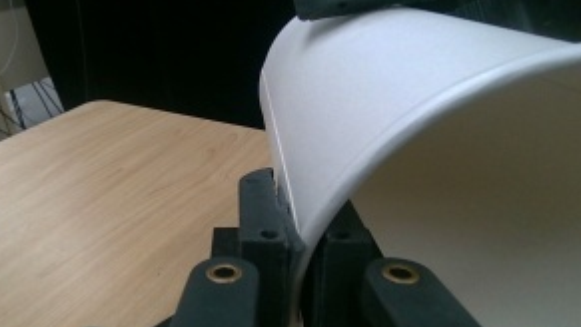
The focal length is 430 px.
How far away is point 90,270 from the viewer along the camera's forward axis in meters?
0.29

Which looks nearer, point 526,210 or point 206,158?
point 526,210

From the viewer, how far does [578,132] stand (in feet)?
0.43

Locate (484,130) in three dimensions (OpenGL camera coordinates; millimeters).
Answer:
(72, 12, -172)

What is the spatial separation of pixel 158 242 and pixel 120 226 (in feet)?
0.13

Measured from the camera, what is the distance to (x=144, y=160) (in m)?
0.43

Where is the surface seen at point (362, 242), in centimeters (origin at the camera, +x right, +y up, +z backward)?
(1.3, -1.4, -7.9)

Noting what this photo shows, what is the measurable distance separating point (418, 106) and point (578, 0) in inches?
3.53

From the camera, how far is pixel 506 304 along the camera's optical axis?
0.531 feet

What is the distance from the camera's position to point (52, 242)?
1.035 feet

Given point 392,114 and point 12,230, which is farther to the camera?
point 12,230

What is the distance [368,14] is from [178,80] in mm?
1335

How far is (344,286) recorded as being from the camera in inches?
3.16

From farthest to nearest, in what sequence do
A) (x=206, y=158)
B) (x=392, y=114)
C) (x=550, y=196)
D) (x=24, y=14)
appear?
(x=24, y=14) → (x=206, y=158) → (x=550, y=196) → (x=392, y=114)

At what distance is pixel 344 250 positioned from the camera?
79 mm

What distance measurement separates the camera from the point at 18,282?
0.908 ft

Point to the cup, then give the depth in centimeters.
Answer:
(466,160), 18.0 centimeters

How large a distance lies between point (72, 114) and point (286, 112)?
0.50 m
